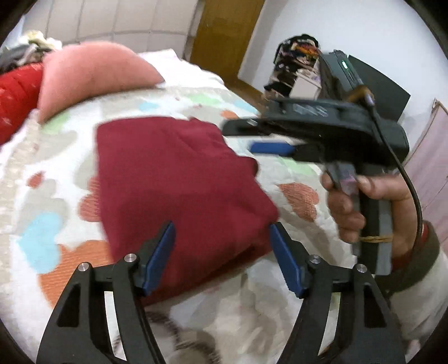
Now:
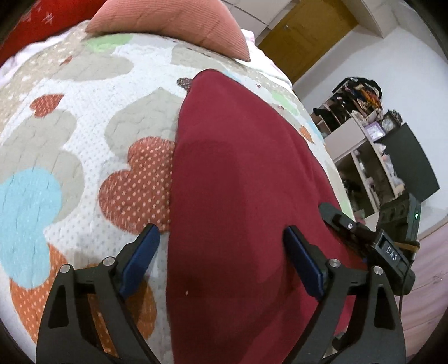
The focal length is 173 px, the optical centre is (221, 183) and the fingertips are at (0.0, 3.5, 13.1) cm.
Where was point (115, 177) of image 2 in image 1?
[85, 199]
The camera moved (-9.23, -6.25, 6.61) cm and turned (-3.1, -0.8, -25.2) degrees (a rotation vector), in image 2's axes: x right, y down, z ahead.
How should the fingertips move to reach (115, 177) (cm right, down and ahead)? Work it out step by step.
Match in image 1: (85, 199)
Lens distortion: too large to triangulate
Depth ~ 11.3 cm
Right of the camera ~ -8.0 cm
Down from the camera ~ -0.4 cm
Offset = (right, down, depth) - fingertips = (-8.0, -0.4, 11.3) - (0.0, 3.5, 13.1) = (-8.0, -3.9, -1.8) cm
Between the fingers? no
